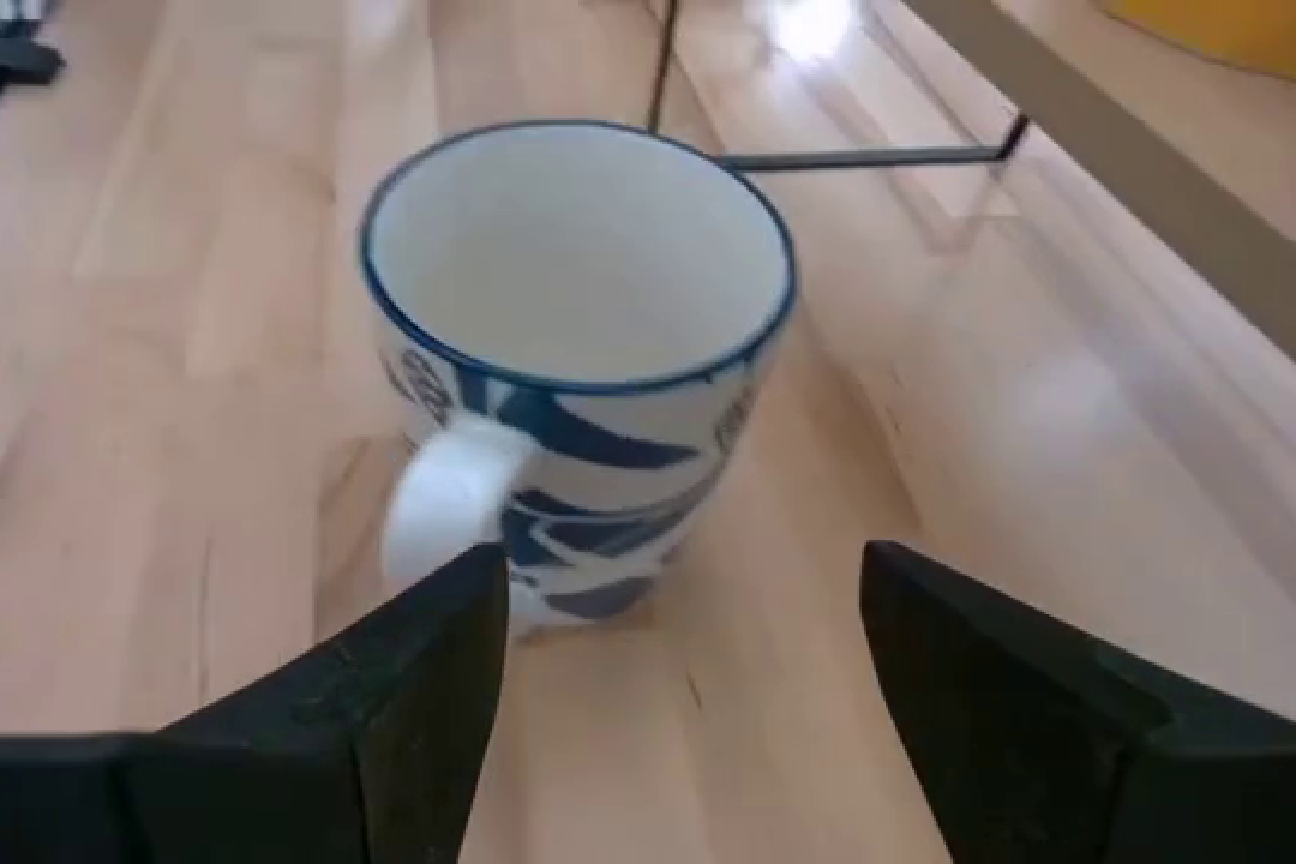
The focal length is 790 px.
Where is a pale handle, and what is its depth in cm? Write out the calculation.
Pixel: (469, 464)
Opposite edges: (399, 482), (497, 531)
Apparent span = √((497 - 399)² + (531 - 482)²) = 110 px
Real span ≈ 1.8 cm
Distance from the camera = focal length × real span / apparent span = 790 × 1.8 / 110 = 12.9 cm
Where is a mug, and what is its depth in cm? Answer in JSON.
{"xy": [582, 262], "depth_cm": 18.7}
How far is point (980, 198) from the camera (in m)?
0.385
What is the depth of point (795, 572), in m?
0.238
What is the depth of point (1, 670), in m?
0.195
